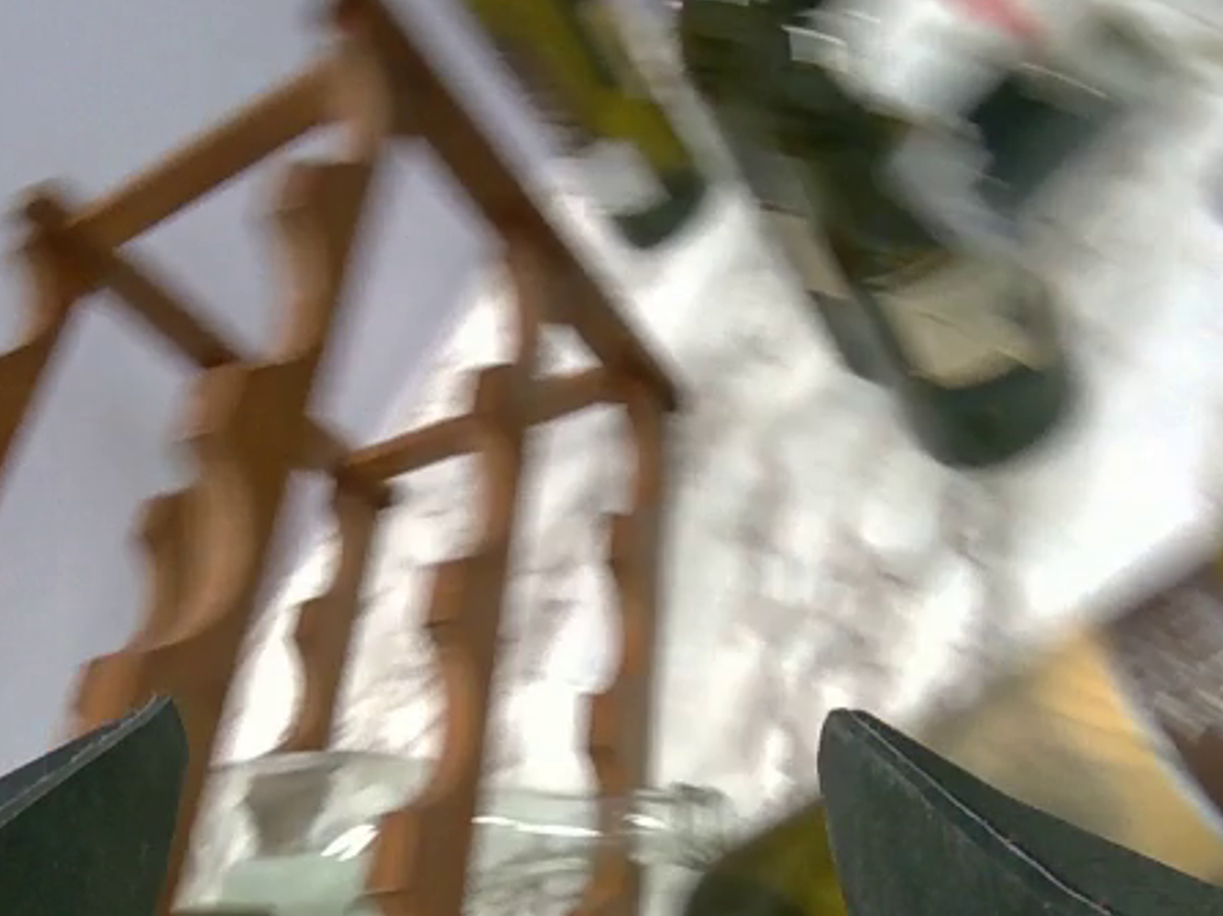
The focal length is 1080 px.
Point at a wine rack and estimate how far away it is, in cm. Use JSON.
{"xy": [371, 86], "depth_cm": 40.1}
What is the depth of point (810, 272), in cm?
47.1
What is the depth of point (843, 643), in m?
0.46
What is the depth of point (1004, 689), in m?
0.24
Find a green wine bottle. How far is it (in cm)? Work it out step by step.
Pixel: (952, 327)
Edges: (683, 3), (1038, 438)
Span in pixels = sqrt((1038 - 683)^2 + (438 - 3)^2) = 561 px
Physical span ≈ 22.0 cm
Depth = focal length * physical span / span in pixels = 1080 * 22.0 / 561 = 42.4 cm
